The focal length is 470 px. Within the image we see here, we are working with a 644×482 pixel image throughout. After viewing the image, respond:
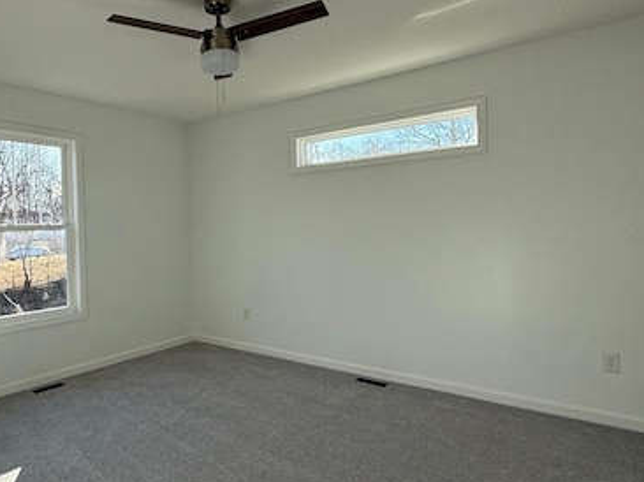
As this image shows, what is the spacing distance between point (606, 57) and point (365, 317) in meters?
2.48

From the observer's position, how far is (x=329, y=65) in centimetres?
369

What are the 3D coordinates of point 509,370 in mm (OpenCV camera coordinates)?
(1290, 935, 3717)

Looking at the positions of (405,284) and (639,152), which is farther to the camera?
(405,284)

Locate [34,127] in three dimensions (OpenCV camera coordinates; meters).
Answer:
(-2.48, -0.98, 3.59)

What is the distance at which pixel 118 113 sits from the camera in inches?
171

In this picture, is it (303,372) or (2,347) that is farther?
(303,372)

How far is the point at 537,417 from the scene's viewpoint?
3506 millimetres

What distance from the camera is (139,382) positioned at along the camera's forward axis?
3.77 metres

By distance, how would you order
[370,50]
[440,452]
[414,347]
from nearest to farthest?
[440,452] → [370,50] → [414,347]

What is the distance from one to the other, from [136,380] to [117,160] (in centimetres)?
213

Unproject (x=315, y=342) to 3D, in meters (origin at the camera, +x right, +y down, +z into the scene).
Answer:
(-0.11, 0.96, 4.50)

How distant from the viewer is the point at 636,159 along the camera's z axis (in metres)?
3.34

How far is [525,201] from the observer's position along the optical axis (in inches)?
143

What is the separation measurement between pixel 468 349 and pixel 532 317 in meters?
0.50

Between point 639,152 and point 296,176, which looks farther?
point 296,176

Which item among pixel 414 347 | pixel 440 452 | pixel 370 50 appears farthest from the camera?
pixel 414 347

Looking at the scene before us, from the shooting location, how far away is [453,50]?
142 inches

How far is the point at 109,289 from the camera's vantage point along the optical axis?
14.0 feet

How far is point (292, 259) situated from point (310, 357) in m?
0.96

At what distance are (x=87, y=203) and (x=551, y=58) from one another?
152 inches

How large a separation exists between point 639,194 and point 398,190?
151 centimetres

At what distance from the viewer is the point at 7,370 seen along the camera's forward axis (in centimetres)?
341
